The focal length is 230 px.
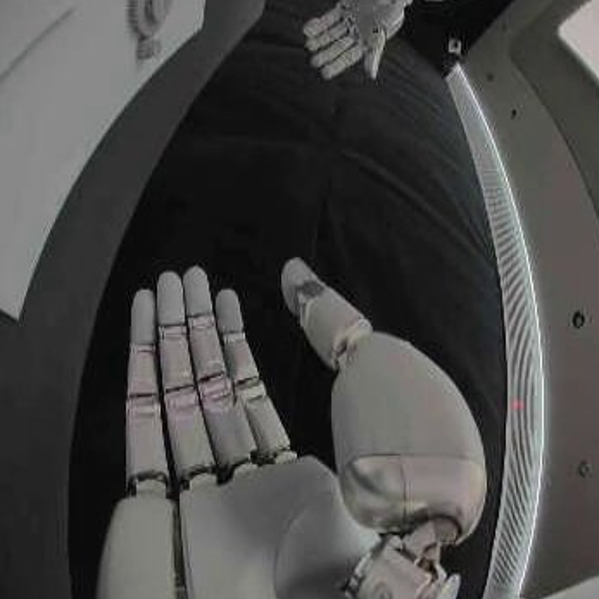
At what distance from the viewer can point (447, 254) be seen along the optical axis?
105.7 centimetres

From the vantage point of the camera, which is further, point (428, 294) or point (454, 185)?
point (454, 185)

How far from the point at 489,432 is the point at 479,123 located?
2139 millimetres

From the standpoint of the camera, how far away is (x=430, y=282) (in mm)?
945

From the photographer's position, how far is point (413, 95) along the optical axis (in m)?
1.415

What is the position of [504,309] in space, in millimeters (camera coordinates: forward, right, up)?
(1257, 1448, -25)

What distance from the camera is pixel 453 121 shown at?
5.409 feet

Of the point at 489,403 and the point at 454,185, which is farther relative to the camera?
the point at 454,185

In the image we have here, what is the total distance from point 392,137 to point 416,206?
14.16 inches

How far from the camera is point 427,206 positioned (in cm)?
108.4

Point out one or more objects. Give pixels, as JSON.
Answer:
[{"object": "board", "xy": [28, 104]}]

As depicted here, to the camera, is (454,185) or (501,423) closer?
(501,423)

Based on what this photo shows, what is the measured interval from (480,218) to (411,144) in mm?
726

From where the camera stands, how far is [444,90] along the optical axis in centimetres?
183.2

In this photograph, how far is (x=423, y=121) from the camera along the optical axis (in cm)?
135.3

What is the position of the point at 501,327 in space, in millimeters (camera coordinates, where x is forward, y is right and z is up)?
(1167, 1315, -114)

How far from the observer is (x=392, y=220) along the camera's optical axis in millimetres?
942

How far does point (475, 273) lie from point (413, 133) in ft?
2.564
